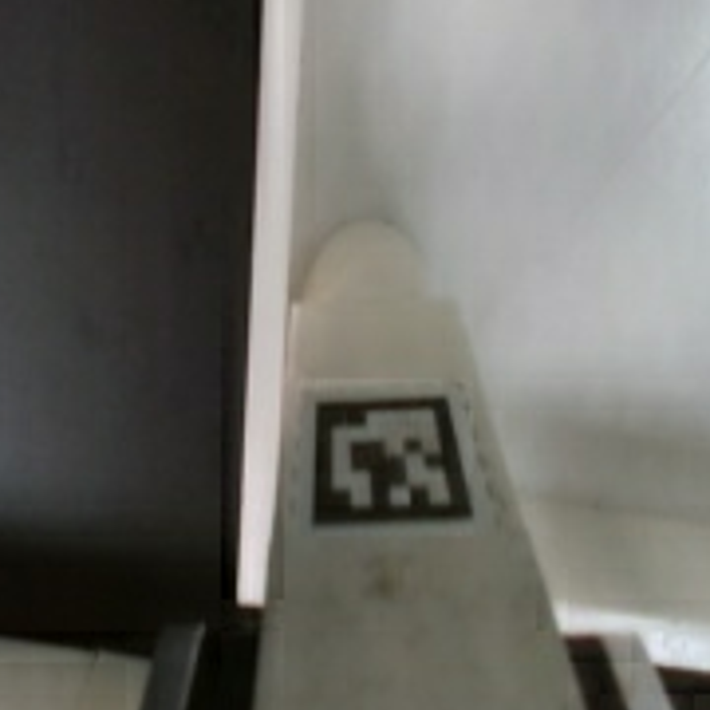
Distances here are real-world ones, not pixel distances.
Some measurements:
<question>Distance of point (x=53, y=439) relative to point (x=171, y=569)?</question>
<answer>approx. 1.3 in</answer>
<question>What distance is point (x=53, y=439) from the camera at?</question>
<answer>approx. 5.9 in</answer>
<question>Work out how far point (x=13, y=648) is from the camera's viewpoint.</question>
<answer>approx. 6.3 in</answer>
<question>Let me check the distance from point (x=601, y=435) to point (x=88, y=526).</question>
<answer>approx. 5.0 in</answer>
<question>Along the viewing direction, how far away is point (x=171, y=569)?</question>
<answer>approx. 6.3 in</answer>
